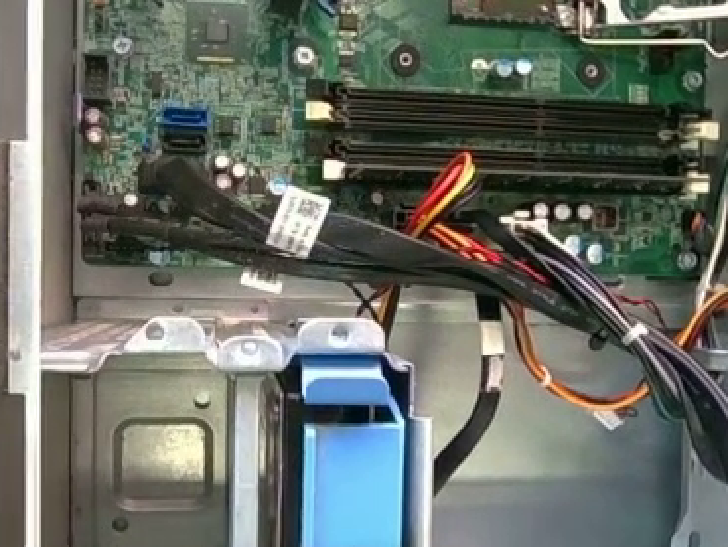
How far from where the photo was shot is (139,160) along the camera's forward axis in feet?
0.928

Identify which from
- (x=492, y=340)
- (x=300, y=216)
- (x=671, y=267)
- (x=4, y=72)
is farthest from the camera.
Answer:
(x=671, y=267)

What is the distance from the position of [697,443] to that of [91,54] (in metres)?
0.239

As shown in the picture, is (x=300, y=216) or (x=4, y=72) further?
(x=300, y=216)

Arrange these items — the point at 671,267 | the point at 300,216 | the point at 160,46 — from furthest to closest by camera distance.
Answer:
the point at 671,267, the point at 160,46, the point at 300,216

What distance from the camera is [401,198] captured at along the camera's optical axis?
29.5cm

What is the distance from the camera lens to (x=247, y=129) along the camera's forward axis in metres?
0.291

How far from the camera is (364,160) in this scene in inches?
11.25

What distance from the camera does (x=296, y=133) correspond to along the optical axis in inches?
11.57

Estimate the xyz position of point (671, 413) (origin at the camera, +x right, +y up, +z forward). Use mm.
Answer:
(98, -45, 252)

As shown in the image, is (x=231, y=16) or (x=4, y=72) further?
(x=231, y=16)

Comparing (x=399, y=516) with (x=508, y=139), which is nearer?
(x=399, y=516)

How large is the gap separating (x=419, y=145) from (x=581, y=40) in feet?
0.263

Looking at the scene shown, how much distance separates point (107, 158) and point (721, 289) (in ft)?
0.771

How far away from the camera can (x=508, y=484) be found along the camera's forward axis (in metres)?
0.326

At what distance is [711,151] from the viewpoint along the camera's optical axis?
33.1cm

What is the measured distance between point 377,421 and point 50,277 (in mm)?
134

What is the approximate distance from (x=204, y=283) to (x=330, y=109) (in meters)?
0.081

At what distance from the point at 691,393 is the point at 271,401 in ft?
0.495

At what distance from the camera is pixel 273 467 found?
0.519 feet

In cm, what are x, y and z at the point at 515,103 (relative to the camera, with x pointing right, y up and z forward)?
(5.7, 6.4, 30.2)

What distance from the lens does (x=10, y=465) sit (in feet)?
0.437

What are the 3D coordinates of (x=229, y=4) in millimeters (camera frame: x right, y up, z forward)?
(-50, 99, 289)
